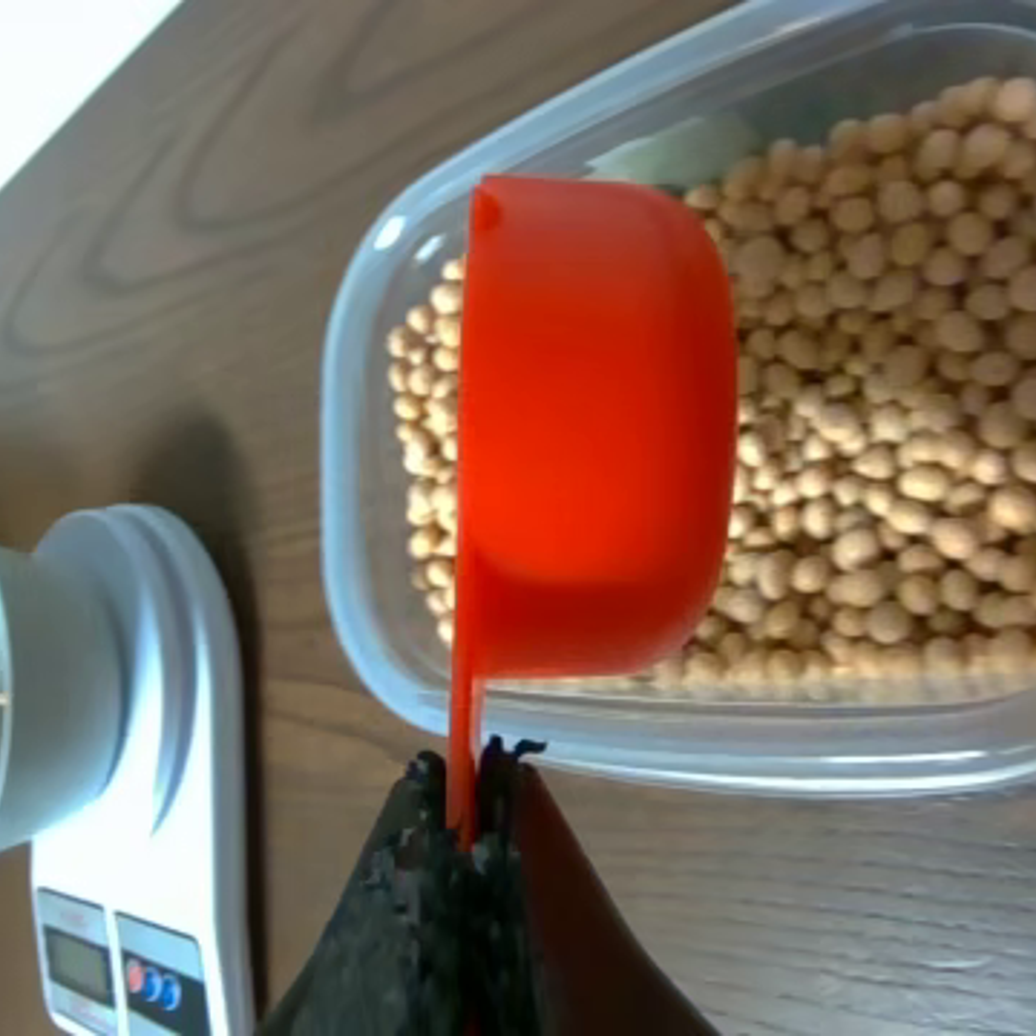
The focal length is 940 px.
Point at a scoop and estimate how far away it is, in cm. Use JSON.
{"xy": [597, 355], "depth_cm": 9.5}
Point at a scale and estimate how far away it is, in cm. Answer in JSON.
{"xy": [142, 853], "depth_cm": 35.5}
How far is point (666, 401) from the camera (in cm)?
9.6
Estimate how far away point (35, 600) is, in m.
0.323
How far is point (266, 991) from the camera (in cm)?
33.1
